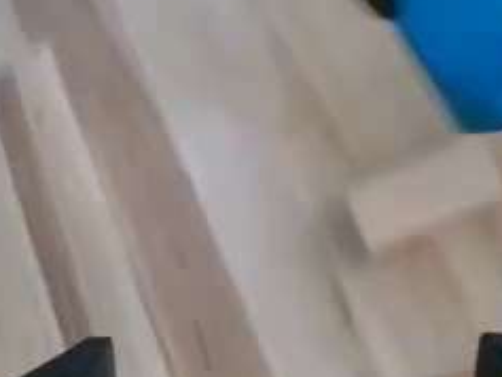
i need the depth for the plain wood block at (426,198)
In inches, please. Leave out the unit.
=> 11.4
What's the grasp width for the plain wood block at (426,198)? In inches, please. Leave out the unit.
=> 1.2
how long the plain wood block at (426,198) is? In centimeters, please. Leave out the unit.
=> 6.3
